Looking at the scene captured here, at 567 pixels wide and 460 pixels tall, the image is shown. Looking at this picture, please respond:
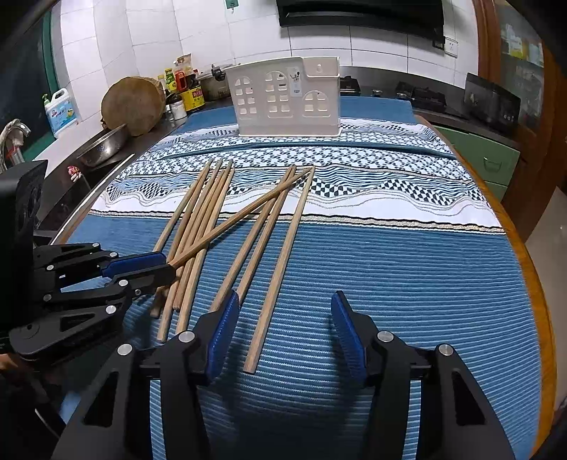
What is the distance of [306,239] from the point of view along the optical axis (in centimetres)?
19.2

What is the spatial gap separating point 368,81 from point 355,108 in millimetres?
762

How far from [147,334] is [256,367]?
0.098 meters

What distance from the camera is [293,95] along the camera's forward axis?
29.2 centimetres

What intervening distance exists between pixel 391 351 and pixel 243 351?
0.100 meters

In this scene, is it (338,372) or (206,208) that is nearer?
(338,372)

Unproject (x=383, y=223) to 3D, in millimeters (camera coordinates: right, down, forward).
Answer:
(97, -17, 193)

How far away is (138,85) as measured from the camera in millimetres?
575

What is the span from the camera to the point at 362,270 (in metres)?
0.163

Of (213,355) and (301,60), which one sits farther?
(301,60)

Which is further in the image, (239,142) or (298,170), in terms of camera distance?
(239,142)

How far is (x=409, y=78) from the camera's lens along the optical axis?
0.803 m

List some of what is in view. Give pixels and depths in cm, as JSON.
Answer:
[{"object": "tablecloth", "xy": [390, 283], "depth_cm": 15.1}, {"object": "utensil holder", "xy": [287, 99], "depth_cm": 30.1}]

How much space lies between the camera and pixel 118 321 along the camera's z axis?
0.098m

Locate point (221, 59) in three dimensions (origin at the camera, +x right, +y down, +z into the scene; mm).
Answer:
(-356, -1064, 909)

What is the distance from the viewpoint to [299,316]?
0.145m

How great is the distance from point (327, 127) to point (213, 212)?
0.238 metres

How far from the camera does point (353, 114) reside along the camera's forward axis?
42.8 cm
